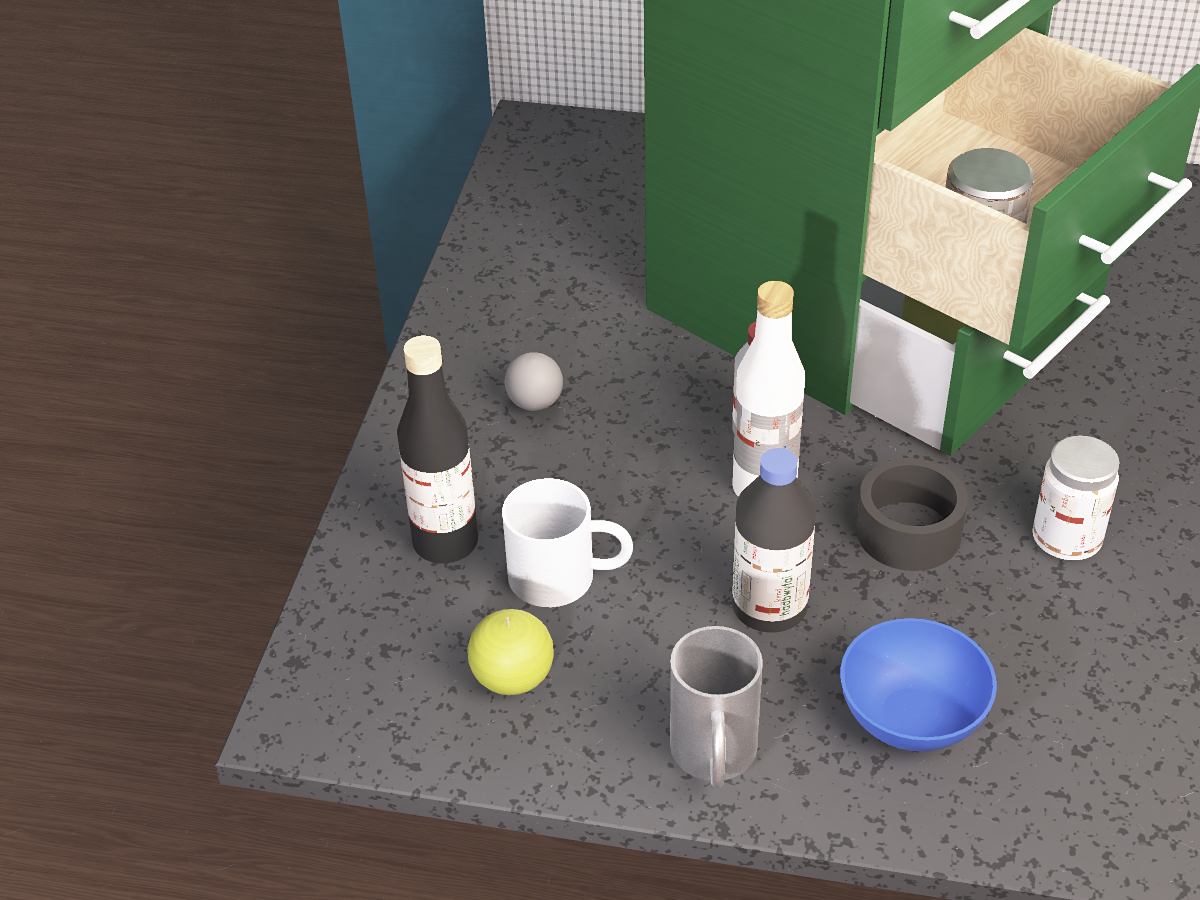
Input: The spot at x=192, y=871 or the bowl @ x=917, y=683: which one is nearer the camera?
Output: The bowl @ x=917, y=683.
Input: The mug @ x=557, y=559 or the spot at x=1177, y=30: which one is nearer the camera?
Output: The mug @ x=557, y=559.
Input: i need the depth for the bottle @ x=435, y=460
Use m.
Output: 1.53 m.
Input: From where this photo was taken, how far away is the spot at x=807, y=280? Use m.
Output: 1.68 m.
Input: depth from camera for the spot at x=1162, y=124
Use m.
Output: 1.57 m.
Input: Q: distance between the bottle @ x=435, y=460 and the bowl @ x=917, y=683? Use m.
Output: 0.45 m.
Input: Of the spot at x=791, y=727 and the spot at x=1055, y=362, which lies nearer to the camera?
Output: The spot at x=791, y=727.
